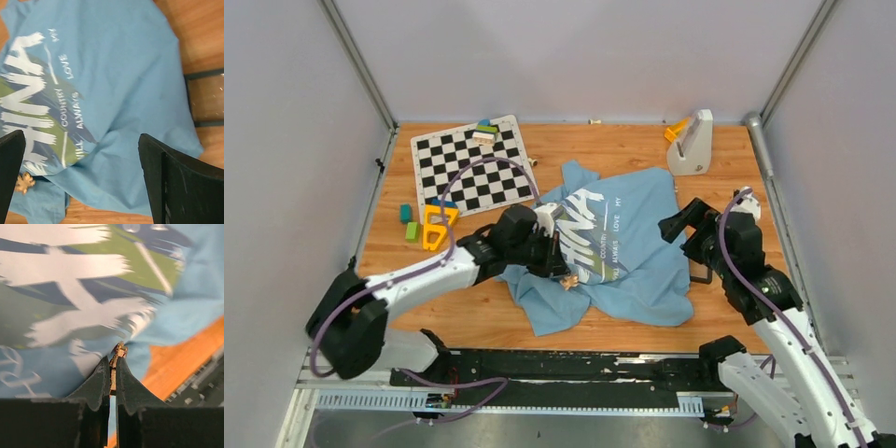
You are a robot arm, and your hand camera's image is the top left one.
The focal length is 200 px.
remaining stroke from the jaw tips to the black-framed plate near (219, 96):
8.8 centimeters
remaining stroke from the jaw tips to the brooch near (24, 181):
4.9 centimeters
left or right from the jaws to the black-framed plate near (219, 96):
right
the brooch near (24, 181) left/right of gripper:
left
